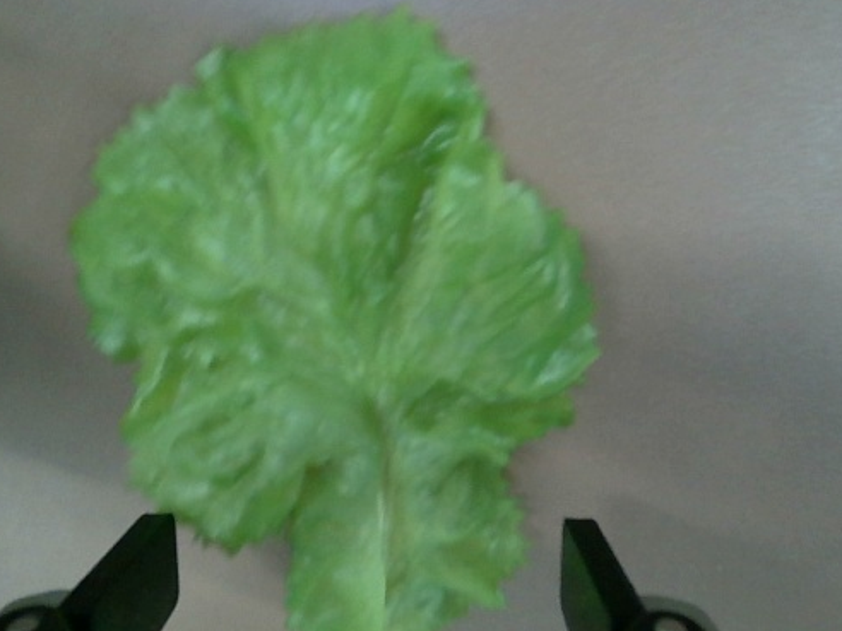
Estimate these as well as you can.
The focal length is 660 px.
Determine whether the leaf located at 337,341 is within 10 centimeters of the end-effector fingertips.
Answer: Yep
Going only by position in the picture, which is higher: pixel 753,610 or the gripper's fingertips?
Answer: The gripper's fingertips
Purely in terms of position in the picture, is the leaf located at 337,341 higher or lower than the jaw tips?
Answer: Higher
